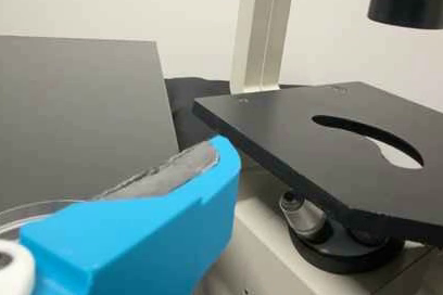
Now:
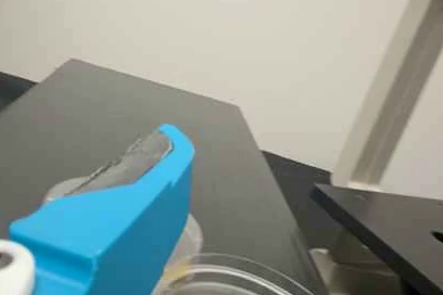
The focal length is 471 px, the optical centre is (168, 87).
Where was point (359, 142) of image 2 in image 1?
[245, 45]
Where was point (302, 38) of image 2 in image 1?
out of view
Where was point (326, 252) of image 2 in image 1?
hidden
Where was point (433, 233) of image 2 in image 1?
[314, 118]
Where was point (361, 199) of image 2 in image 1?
[245, 102]
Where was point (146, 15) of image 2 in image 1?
out of view
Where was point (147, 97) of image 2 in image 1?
[47, 54]
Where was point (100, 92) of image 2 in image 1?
out of view
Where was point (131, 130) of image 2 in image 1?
[14, 92]
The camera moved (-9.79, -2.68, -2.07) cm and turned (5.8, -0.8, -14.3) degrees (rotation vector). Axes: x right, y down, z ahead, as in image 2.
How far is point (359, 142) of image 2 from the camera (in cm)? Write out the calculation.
In image 1: (245, 45)
Lens distortion: small
Corrected for the turn = (245, 45) rotated by (-5.8, 0.8, 14.3) degrees = (254, 113)
Parallax in x = 254 - 359 = -105 px
Pixels from centre = 254 - 168 = 86 px
Depth = (focal length * move right - pixels from centre * move ahead) / parallax = (471 * (-9.79) - 86 * (-2.07)) / (-105) = (-4611.09 - (-178.02)) / (-105) = -4433.07 / (-105) = 42.2 cm
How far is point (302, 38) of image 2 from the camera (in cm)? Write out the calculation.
In image 1: out of view, so can't triangulate
Estimated depth ~ 86.0 cm
